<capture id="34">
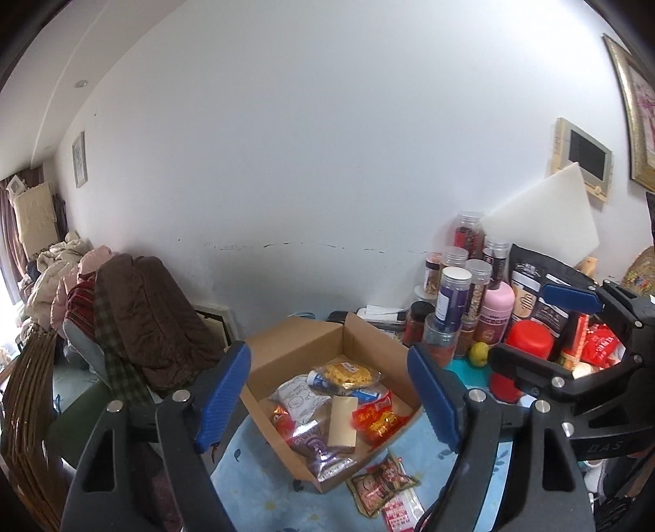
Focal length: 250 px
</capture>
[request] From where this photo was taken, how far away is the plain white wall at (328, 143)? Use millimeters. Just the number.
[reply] 563
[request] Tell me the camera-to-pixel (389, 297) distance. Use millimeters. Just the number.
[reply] 693
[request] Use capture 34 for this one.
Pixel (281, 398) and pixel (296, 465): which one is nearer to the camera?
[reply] pixel (296, 465)
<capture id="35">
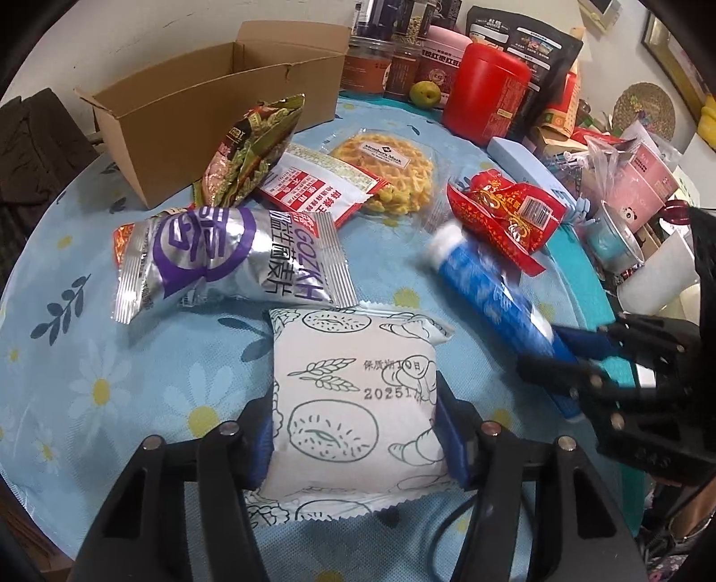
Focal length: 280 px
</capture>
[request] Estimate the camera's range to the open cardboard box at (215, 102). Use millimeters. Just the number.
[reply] 143
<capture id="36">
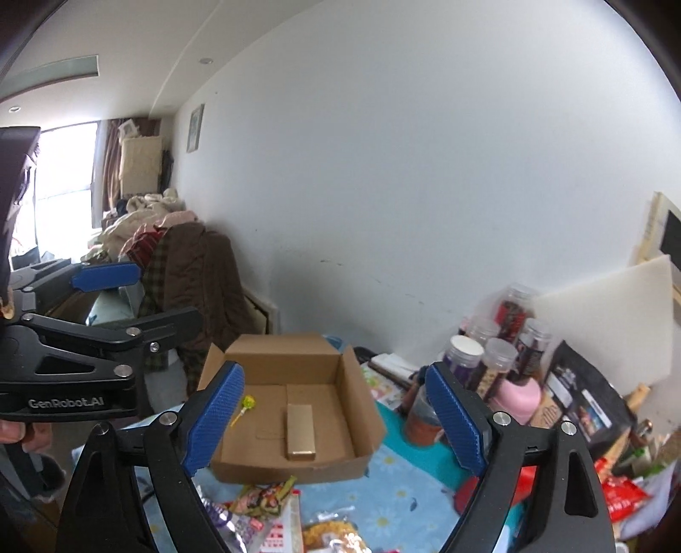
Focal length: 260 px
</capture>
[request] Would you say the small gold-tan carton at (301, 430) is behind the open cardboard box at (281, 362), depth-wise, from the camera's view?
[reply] no
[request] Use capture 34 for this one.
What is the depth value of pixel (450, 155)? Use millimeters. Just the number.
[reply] 479
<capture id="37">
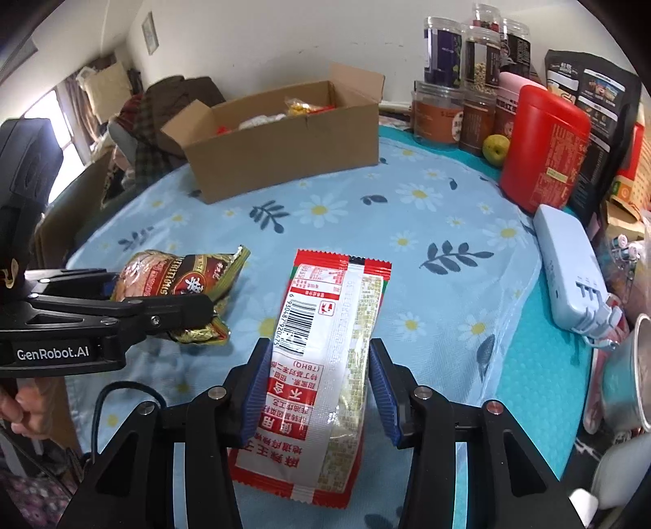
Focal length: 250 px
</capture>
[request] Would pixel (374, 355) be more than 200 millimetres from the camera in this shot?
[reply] no
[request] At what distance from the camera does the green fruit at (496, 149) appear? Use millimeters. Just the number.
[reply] 272
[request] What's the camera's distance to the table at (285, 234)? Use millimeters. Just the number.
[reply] 229
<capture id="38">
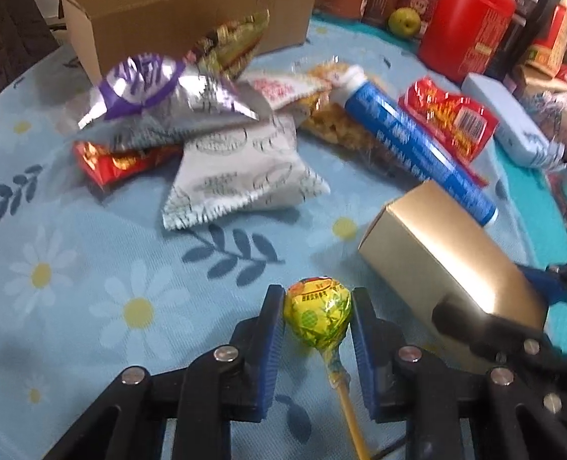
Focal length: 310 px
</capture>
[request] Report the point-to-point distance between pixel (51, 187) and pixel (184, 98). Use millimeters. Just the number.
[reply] 114
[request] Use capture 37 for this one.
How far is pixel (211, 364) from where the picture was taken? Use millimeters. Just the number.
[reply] 155
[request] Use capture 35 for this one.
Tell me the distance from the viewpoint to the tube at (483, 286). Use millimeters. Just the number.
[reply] 143
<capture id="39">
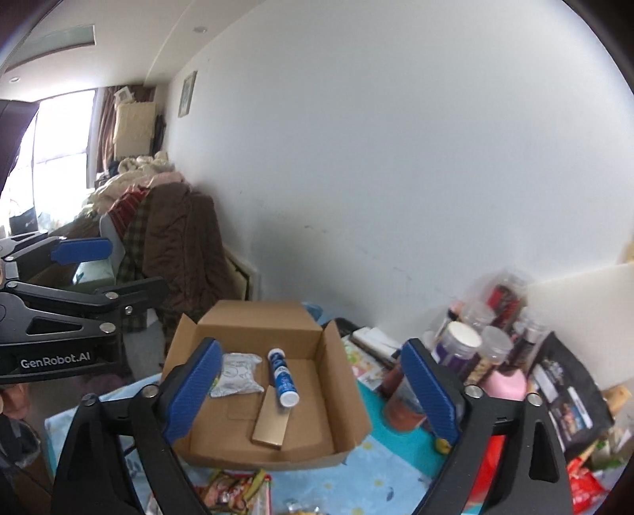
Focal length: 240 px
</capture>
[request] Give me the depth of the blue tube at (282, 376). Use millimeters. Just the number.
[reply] 356
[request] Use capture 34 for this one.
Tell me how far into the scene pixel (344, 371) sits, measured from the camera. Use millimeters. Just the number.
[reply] 440
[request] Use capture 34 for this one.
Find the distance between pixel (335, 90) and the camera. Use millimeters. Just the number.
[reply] 493
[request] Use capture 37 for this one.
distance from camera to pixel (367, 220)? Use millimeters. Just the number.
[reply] 229
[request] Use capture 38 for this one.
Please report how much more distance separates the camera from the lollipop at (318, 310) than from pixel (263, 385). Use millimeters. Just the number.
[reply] 32
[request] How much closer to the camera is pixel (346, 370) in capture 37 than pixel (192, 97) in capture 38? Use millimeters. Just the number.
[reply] 37
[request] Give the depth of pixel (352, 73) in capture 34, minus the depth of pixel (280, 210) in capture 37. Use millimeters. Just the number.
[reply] 204
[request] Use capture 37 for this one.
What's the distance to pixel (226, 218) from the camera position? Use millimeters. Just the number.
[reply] 261
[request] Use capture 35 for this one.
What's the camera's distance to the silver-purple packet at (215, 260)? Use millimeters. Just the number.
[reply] 108
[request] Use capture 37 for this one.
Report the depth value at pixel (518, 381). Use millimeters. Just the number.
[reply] 117
